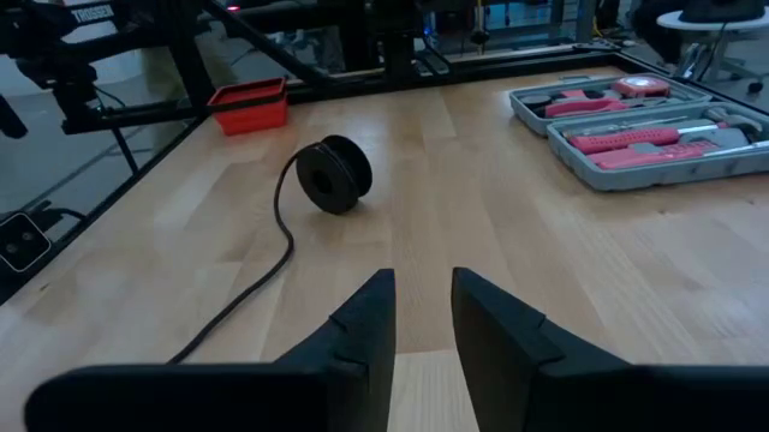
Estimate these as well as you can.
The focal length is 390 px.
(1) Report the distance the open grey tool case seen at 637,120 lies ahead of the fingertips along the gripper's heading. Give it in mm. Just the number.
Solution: 346
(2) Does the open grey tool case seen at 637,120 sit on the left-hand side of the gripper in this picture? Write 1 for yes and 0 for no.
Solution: 0
